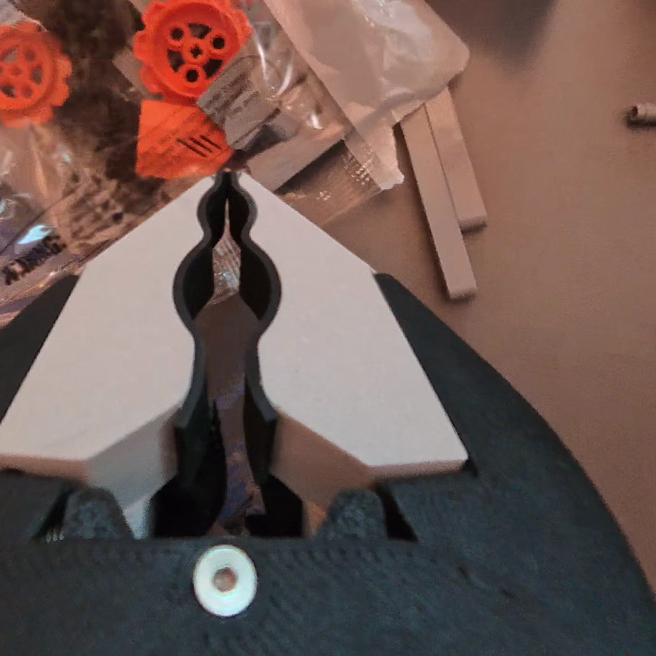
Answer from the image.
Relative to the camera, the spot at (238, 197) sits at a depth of 12 cm.
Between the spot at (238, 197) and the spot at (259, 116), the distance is 5 cm.
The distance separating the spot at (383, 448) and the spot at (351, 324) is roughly 2 cm.
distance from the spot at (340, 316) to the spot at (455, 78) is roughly 11 cm
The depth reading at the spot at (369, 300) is 9 cm.
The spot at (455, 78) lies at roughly 16 cm from the camera.
